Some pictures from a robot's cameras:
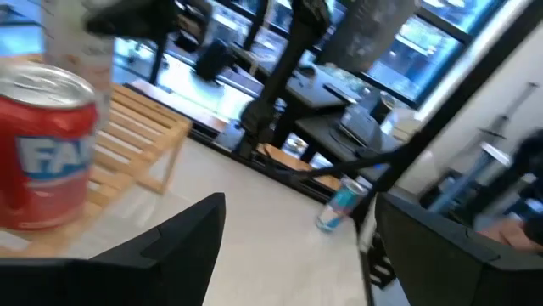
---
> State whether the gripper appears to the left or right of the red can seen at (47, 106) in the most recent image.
right
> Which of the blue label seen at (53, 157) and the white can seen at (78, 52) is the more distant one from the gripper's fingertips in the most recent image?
white can
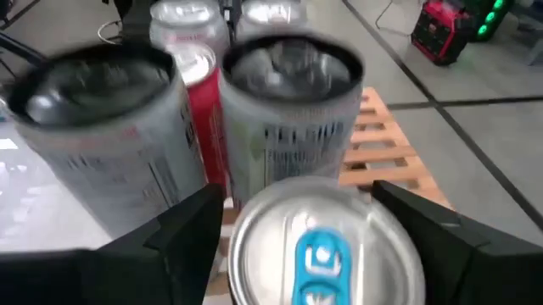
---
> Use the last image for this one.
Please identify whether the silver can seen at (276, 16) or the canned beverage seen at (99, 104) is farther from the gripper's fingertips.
silver can
